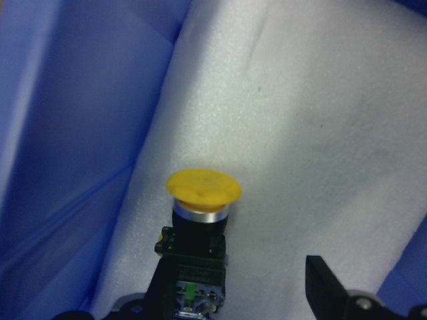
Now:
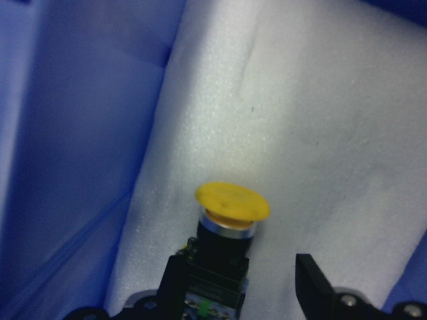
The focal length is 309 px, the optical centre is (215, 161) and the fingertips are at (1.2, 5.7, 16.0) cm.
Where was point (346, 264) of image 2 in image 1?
[344, 247]
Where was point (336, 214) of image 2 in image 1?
[336, 197]
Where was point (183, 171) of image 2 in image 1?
[186, 147]
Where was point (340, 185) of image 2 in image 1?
[342, 168]
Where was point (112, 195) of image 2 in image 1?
[116, 160]
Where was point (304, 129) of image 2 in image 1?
[309, 110]
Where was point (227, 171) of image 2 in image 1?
[231, 148]
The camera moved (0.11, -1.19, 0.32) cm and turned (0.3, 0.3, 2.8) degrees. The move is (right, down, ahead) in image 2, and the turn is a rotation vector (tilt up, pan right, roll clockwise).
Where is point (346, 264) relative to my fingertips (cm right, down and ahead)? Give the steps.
Same point in image 1: (344, 247)
Lens distortion: small
With the camera's turn undone = (344, 247) rotated by (-0.3, -0.3, -2.8) degrees = (346, 242)
Parallax in y = 242 − 264 = -22 px
Pixels from centre = 242 − 161 = 81 px
Depth = (focal length × move down − pixels from centre × move ahead) / parallax = (309 × (-1.19) − 81 × 0.32) / (-22) = (-367.71 − 25.92) / (-22) = -393.63 / (-22) = 17.9 cm
Right of the camera = (x − centre x) × depth / focal length = (346 − 215) × 17.9 / 309 = 7.6 cm
Down from the camera = (y − centre y) × depth / focal length = (264 − 161) × 17.9 / 309 = 6.0 cm
From the fingertips = (right, down, depth) − fingertips = (7.6, 6.0, 17.9) − (1.2, 5.7, 16.0) = (6.4, 0.3, 1.9) cm
Is that point where the fingertips would close? no
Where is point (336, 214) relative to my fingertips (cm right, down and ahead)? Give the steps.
Same point in image 1: (336, 197)
Lens distortion: small
With the camera's turn undone = (336, 197) rotated by (-0.3, -0.3, -2.8) degrees = (336, 193)
Parallax in y = 193 − 214 = -21 px
Pixels from centre = 193 − 161 = 32 px
Depth = (focal length × move down − pixels from centre × move ahead) / parallax = (309 × (-1.19) − 32 × 0.32) / (-21) = (-367.71 − 10.24) / (-21) = -377.95 / (-21) = 18.0 cm
Right of the camera = (x − centre x) × depth / focal length = (336 − 215) × 18.0 / 309 = 7.0 cm
Down from the camera = (y − centre y) × depth / focal length = (214 − 161) × 18.0 / 309 = 3.1 cm
From the fingertips = (right, down, depth) − fingertips = (7.0, 3.1, 18.0) − (1.2, 5.7, 16.0) = (5.8, -2.6, 2.0) cm
Is that point where the fingertips would close? no
